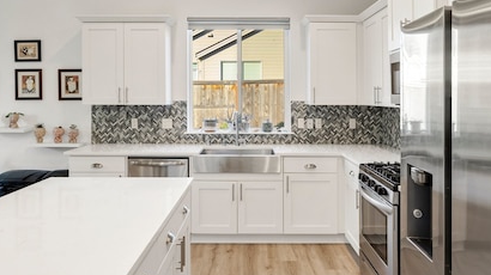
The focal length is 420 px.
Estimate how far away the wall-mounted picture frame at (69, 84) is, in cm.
465.6
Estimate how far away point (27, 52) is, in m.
4.66
